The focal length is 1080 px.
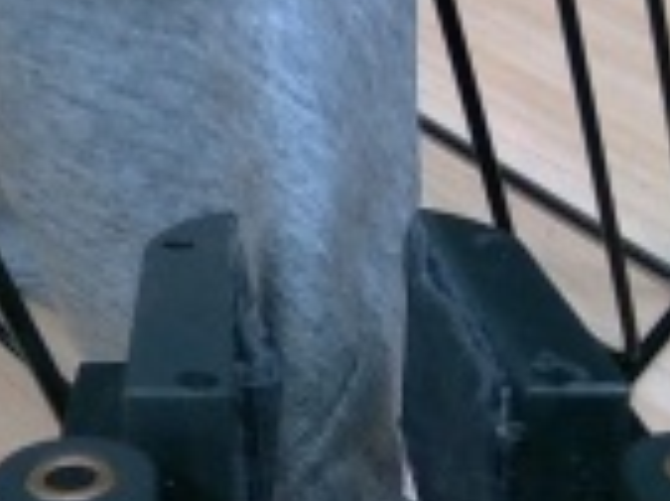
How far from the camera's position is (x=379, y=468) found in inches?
4.45

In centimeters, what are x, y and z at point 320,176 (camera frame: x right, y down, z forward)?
(-0.2, -0.7, 10.4)

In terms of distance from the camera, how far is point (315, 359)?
0.102 metres

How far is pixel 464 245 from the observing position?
0.316 ft

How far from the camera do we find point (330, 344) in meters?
0.103

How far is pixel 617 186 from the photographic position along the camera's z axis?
30.1 cm

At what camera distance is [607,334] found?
0.884 ft

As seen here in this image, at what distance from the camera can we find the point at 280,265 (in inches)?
4.04

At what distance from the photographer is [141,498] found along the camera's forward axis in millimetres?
66

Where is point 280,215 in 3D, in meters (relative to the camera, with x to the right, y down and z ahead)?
(-0.005, -0.003, 0.104)

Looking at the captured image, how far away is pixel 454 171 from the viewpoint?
11.85 inches

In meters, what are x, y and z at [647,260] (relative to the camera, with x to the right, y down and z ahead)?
(0.079, 0.002, 0.284)
